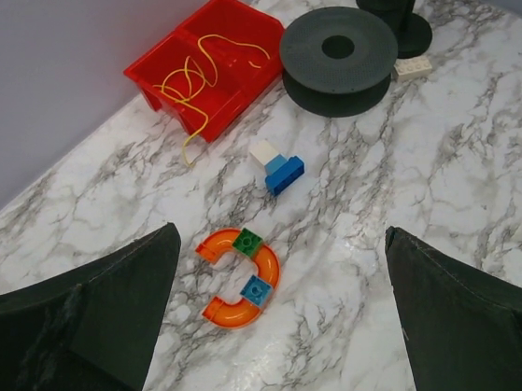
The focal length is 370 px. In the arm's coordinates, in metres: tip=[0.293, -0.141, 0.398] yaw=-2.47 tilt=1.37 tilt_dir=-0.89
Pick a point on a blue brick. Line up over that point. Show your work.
Blue brick: pixel (258, 289)
Going straight down, the gripper lands at: (309, 340)
Offset right in the image ≈ -0.066 m
Offset up in the image ≈ 0.061 m
Image right, in the arm's axes = (cos(yaw), sin(yaw)) = (cos(-2.47), sin(-2.47)) = (-0.783, -0.622)
Image up, in the arm's axes = (-sin(yaw), cos(yaw)) = (0.622, -0.783)
Move = offset right × image right + offset up × image up = -0.066 × (-0.783, -0.622) + 0.061 × (0.622, -0.783) = (0.090, -0.007) m
New position = tip + move = (0.293, -0.141) + (0.090, -0.007) = (0.383, -0.148) m
Length of the move = √(0.090² + (-0.007)²) = 0.090 m
Already lined up (within 0.02 m)? 0.090 ≥ 0.02, so no
